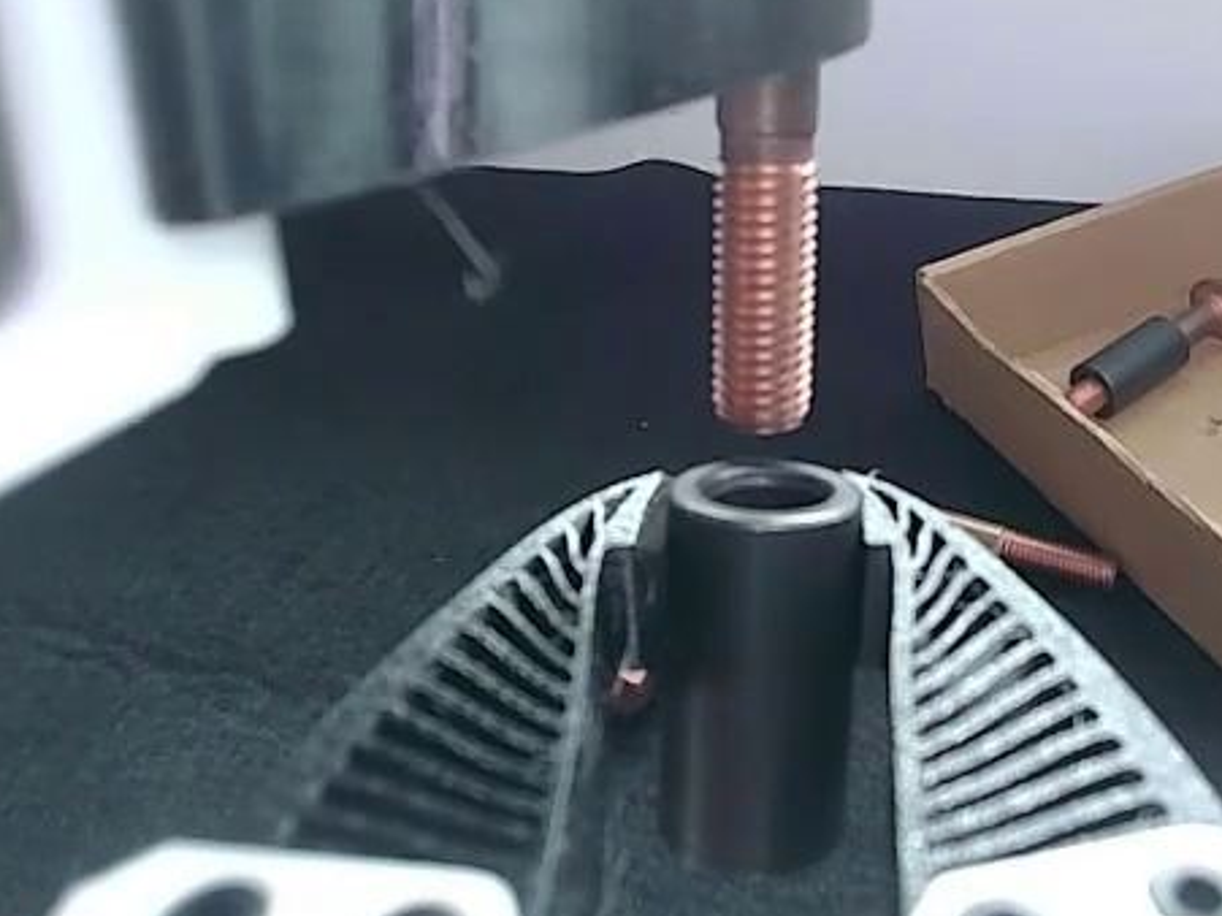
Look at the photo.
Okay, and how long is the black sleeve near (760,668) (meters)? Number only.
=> 0.040
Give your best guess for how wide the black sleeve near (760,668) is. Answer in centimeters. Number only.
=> 1.9
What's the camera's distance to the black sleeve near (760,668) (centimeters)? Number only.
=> 11.9
